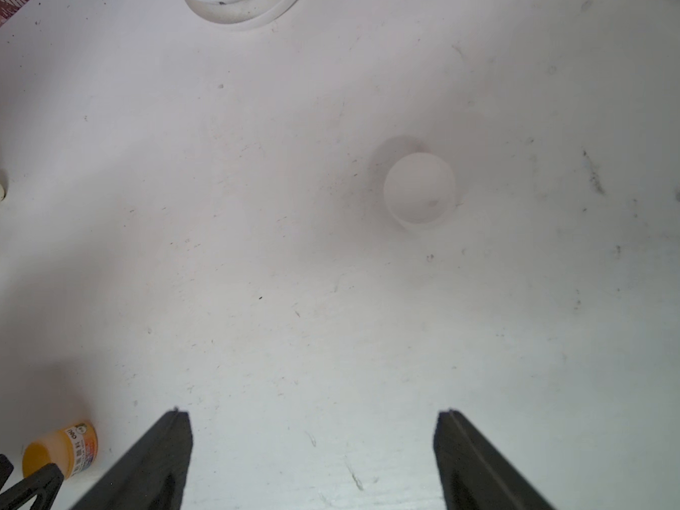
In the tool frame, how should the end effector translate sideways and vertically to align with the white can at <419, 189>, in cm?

Right by 5.1 cm, up by 3.4 cm.

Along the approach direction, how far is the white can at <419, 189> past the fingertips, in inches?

About 3.6 in.

